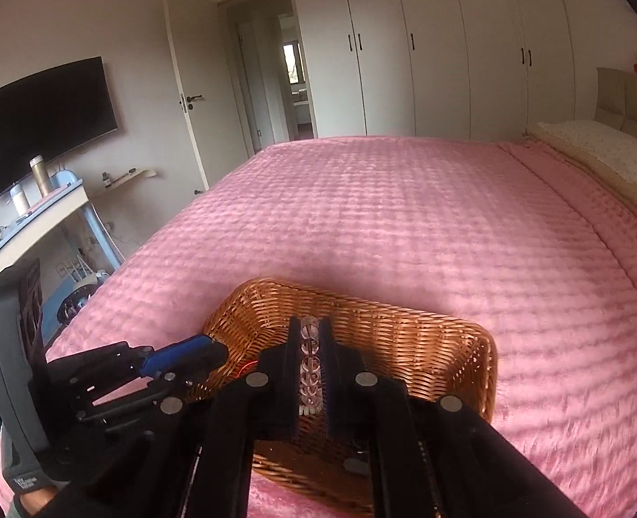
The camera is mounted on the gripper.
I'm trying to figure out if pixel 340,248 or pixel 188,234 is closer to the camera. Which?
A: pixel 188,234
B: pixel 340,248
B
I'm trying to figure out if pixel 500,184 or pixel 129,310 is closer to the camera. Which?
A: pixel 500,184
B: pixel 129,310
B
I'm trying to figure out if pixel 289,43 or pixel 376,275 is closer to the camera. Which?
A: pixel 289,43
B: pixel 376,275
B
What distance separates pixel 129,310 from pixel 188,234?
A: 86 centimeters
B: 25 centimeters
C: 13 centimeters
D: 46 centimeters
B
What distance is pixel 139,163 from the camera at?
A: 70 centimeters
B: 32 centimeters
C: 151 centimeters
D: 15 centimeters
C
